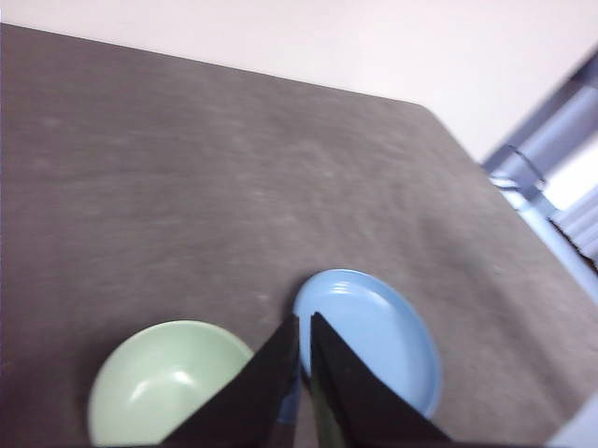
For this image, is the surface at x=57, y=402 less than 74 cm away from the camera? Yes
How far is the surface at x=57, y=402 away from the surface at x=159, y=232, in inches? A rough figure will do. 8 in
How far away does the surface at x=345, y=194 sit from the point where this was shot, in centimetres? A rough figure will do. 72 cm
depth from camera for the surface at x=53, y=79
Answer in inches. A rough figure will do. 22 in
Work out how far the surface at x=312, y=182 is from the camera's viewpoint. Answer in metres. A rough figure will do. 0.69 m
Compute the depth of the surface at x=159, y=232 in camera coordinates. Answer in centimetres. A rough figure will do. 48 cm
